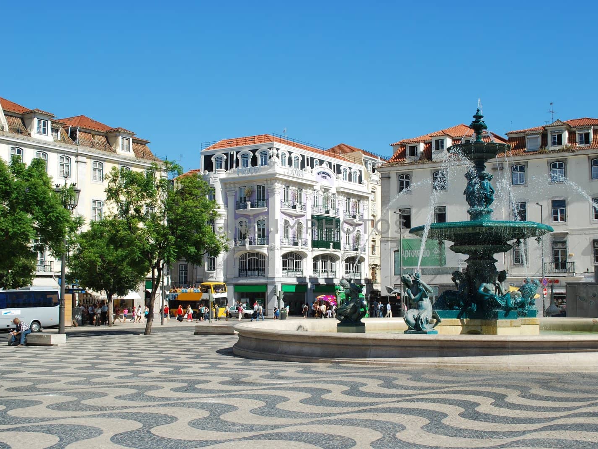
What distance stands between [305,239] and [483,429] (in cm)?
5040

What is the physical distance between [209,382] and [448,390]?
3.56m

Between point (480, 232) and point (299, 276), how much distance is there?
40.7 meters

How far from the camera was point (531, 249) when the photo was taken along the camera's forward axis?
4291 centimetres

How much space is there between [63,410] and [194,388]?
2.11 meters

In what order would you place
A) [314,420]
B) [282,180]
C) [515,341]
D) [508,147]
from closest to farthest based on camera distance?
[314,420] < [515,341] < [508,147] < [282,180]

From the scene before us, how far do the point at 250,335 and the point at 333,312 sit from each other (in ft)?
96.2

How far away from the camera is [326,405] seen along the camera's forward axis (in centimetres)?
824

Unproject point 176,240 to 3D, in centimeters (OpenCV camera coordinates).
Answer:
(-439, 59, 2567)

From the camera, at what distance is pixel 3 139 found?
40355mm

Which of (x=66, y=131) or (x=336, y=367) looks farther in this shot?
(x=66, y=131)

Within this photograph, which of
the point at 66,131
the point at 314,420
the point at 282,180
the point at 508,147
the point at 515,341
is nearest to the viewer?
the point at 314,420

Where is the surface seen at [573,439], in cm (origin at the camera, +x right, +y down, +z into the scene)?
(239, 188, 618)

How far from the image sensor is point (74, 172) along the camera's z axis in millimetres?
44192

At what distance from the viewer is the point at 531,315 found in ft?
52.1

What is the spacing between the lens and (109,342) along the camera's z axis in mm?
22442

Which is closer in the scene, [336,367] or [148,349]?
[336,367]

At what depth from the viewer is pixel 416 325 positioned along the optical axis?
13354 mm

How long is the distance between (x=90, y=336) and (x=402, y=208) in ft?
82.9

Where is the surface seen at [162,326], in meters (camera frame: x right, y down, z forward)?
(-7.05, 5.27, 36.85)

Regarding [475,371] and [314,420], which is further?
[475,371]

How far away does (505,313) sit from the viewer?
15293 millimetres

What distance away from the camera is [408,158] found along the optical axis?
155ft
